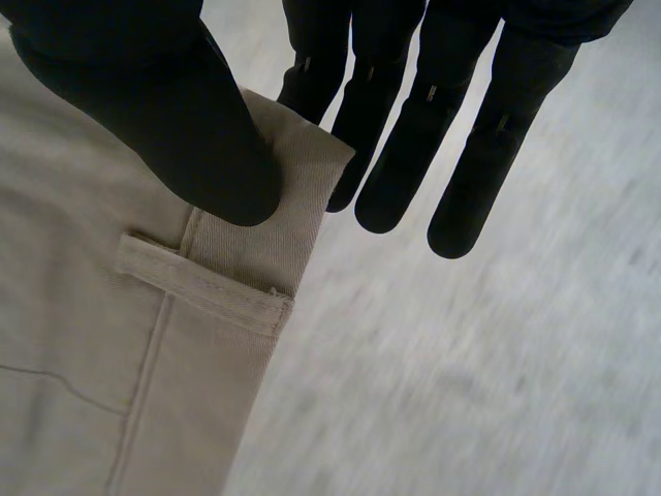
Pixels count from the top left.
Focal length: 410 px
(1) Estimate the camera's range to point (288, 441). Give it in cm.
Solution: 45.2
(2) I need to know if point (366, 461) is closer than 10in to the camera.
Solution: No
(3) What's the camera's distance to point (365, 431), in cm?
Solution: 44.8
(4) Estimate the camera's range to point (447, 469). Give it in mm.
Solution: 437
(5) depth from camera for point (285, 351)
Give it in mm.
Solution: 466
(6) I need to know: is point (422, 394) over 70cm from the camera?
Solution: No
